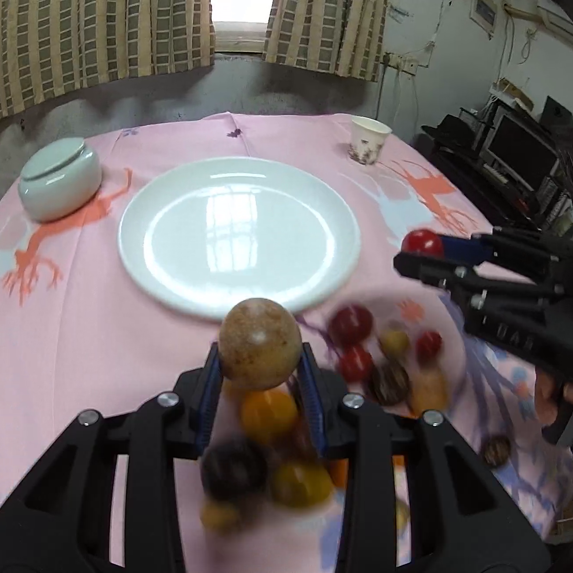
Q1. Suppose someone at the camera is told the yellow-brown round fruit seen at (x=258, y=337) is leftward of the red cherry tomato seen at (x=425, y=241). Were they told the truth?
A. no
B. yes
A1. B

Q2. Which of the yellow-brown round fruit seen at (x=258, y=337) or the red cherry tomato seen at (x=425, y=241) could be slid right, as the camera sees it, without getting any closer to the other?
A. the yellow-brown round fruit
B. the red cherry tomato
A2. B

